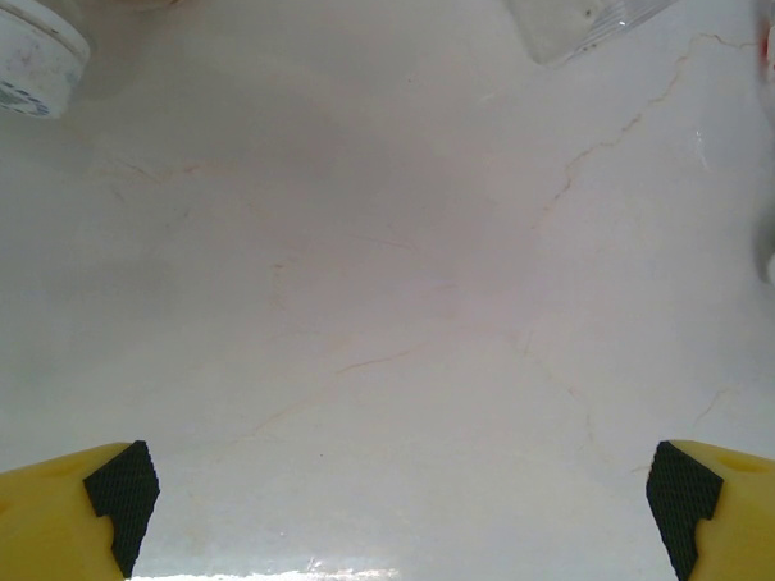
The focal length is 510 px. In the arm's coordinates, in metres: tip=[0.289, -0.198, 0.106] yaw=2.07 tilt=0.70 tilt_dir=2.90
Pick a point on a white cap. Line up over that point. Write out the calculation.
White cap: at (35, 55)
Going straight down, the gripper lands at: (269, 394)
Error right in the image ≈ -0.063 m
Error up in the image ≈ 0.083 m
Image right, in the arm's axes = (cos(yaw), sin(yaw)) = (cos(2.07), sin(2.07)) = (-0.479, 0.878)
Image up, in the arm's axes = (-sin(yaw), cos(yaw)) = (-0.878, -0.479)
Move = error right × image right + error up × image up = -0.063 × (-0.479, 0.878) + 0.083 × (-0.878, -0.479) = (-0.043, -0.095) m
Goal = tip + move = (0.289, -0.198) + (-0.043, -0.095) = (0.246, -0.293) m
Distance to move = √((-0.043)² + (-0.095)²) = 0.104 m
Lined up before moving (within 0.02 m)? 0.104 ≥ 0.02, so no
